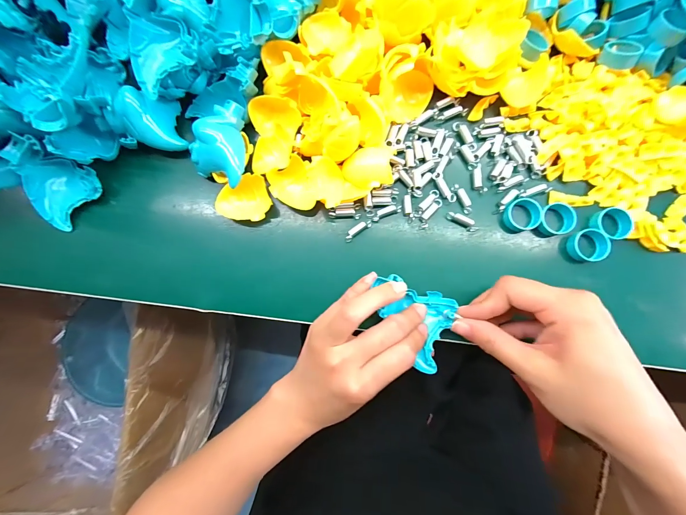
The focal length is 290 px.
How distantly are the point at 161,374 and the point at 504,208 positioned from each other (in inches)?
27.09

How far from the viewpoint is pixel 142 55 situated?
0.763 feet

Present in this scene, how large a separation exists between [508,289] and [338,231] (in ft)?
0.451

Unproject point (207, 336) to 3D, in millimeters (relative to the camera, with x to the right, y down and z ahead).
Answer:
(-316, 185, 684)

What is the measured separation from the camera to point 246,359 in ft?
2.654

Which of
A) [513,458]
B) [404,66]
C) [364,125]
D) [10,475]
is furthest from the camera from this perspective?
[10,475]

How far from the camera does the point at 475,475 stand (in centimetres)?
30.8

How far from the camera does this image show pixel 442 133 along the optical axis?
0.821 ft

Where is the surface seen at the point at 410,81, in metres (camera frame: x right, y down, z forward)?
(0.058, -0.151, 0.251)

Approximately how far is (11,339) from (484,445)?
1.057 m

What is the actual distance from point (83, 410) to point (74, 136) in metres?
0.934

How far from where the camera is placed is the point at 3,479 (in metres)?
0.687

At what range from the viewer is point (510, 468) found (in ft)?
1.022

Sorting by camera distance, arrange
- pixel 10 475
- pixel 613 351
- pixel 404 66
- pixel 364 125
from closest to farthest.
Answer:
pixel 613 351
pixel 404 66
pixel 364 125
pixel 10 475

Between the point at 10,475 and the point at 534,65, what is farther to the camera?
the point at 10,475

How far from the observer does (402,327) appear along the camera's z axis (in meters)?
0.204

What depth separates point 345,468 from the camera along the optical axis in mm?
316

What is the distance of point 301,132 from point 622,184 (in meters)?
0.264

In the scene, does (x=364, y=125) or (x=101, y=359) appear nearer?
(x=364, y=125)

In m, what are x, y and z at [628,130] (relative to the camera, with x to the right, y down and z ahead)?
(0.222, -0.099, 0.228)

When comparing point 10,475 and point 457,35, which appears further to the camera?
point 10,475

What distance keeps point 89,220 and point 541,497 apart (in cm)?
54.7

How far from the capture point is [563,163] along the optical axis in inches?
9.34
